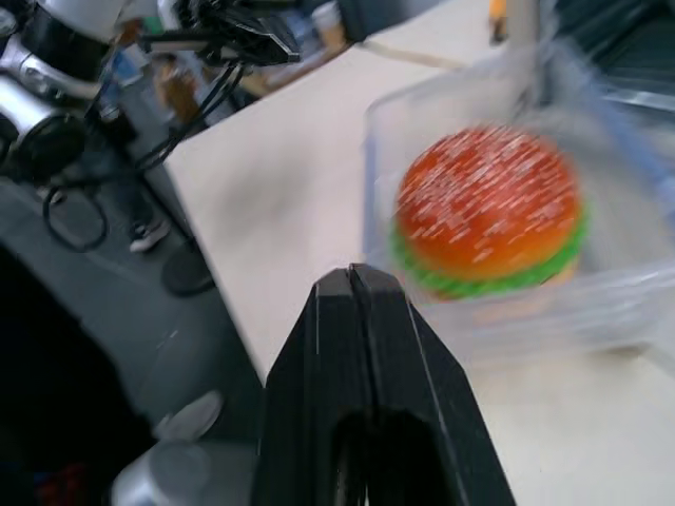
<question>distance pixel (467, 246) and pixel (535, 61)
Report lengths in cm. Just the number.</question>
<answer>21.5</answer>
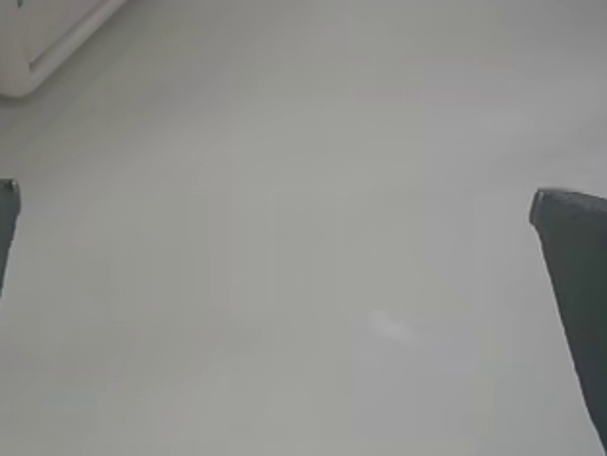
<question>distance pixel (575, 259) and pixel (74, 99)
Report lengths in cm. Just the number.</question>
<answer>23.0</answer>
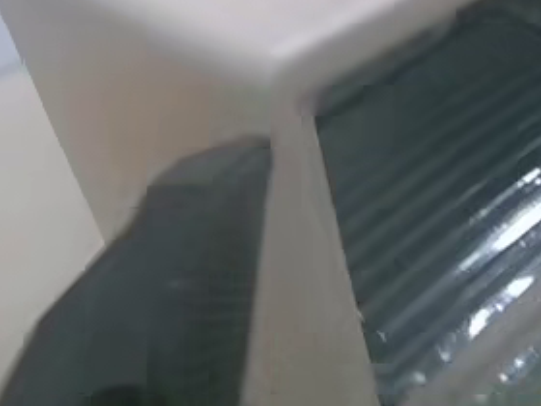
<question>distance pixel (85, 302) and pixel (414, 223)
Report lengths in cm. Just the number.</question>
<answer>27.3</answer>
